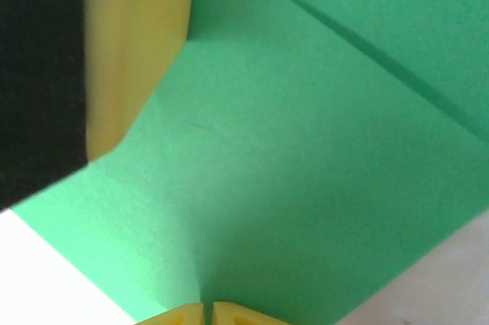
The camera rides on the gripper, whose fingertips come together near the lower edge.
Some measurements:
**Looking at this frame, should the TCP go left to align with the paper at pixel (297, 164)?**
No

